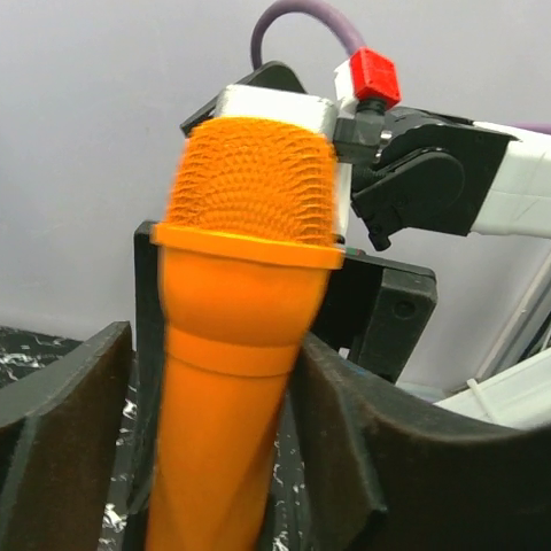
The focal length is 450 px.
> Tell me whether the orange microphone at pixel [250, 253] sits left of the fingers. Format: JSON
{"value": false}
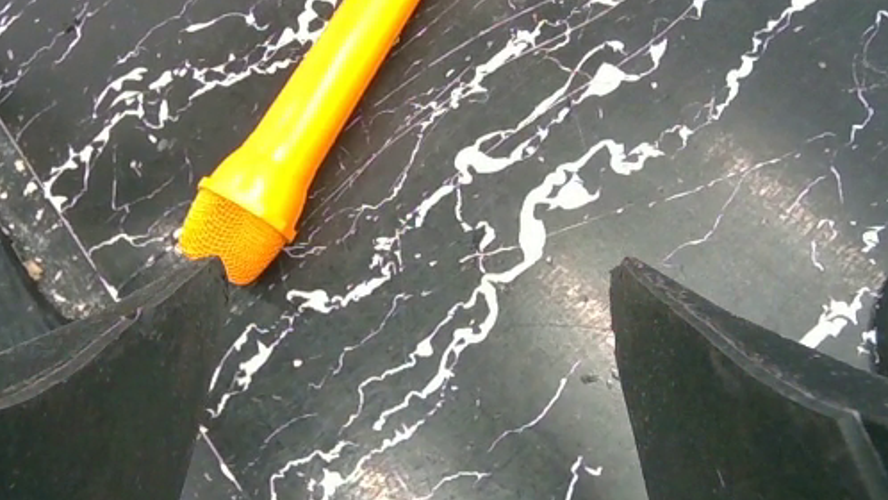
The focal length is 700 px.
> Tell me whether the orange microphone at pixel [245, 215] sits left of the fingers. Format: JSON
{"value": true}
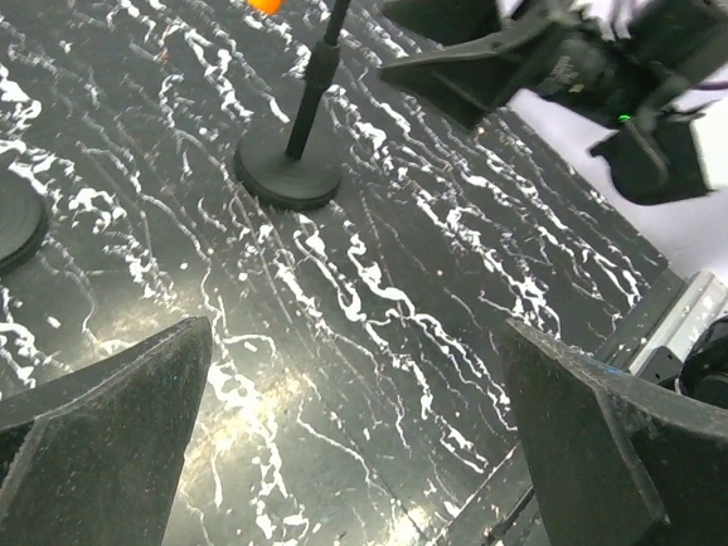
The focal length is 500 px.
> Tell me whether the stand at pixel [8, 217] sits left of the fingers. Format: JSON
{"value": true}
